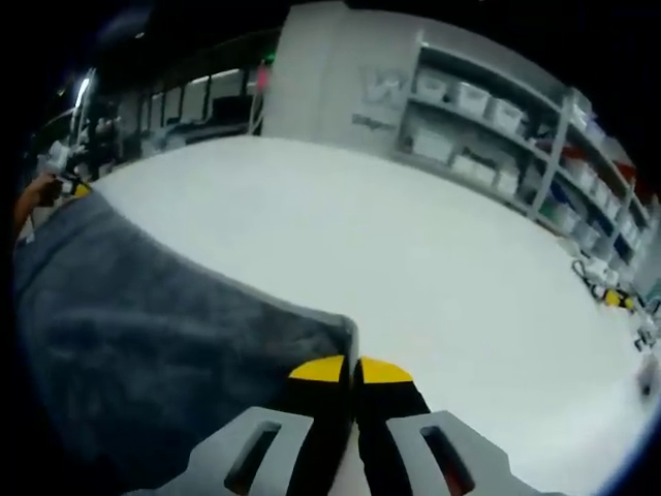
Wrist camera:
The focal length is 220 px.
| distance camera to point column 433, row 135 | 184.9 centimetres |
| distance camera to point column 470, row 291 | 20.2 centimetres |
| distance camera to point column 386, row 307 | 16.6 centimetres |
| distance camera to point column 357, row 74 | 186.1 centimetres |
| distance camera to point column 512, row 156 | 182.1 centimetres |
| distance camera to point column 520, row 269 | 27.6 centimetres |
